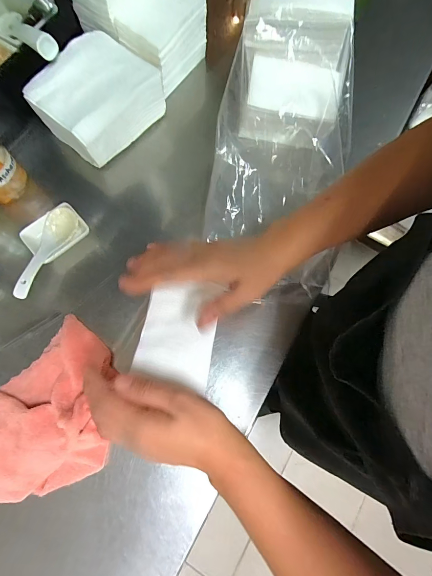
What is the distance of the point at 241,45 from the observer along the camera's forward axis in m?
0.398

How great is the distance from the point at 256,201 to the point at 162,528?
0.421m

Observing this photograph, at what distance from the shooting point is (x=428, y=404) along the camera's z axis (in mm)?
187

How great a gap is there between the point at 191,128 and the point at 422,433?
2.226 feet

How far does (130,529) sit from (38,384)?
0.198m

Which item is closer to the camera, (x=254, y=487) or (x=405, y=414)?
(x=405, y=414)

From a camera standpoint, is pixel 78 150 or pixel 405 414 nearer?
pixel 405 414

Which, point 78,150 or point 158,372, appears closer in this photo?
point 158,372

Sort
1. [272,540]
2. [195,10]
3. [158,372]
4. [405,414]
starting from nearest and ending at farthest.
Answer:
[405,414] → [272,540] → [158,372] → [195,10]

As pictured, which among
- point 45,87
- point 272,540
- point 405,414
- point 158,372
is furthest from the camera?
point 45,87

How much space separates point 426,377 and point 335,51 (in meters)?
0.430

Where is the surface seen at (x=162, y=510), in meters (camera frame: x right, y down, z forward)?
(-0.061, 0.255, 0.339)

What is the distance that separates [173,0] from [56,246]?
412mm

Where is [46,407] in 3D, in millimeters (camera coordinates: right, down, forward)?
(-198, 139, 345)

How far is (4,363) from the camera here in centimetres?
37.5

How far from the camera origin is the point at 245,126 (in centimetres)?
46.0

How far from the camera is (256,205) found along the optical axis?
422mm

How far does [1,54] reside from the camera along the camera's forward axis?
41.3 centimetres

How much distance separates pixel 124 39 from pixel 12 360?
483 mm

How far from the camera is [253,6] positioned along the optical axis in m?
0.355

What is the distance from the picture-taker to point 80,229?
1.364ft

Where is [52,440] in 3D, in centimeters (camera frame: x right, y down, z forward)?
(-18.2, 16.9, 32.9)

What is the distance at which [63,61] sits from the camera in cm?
41.0
